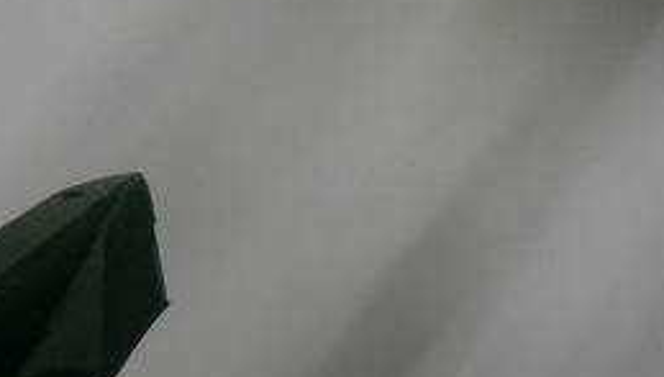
(1) what is distance between the spot at pixel (255, 73) and the spot at pixel (508, 332)
[inches] Format: JSON
Solution: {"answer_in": 4.2}
(2) What's the depth of the spot at pixel (211, 209) in this frame? [inches] Format: JSON
Solution: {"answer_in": 6.7}
(3) Need depth of the spot at pixel (614, 34) from the camera. [inches] Format: JSON
Solution: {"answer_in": 6.5}
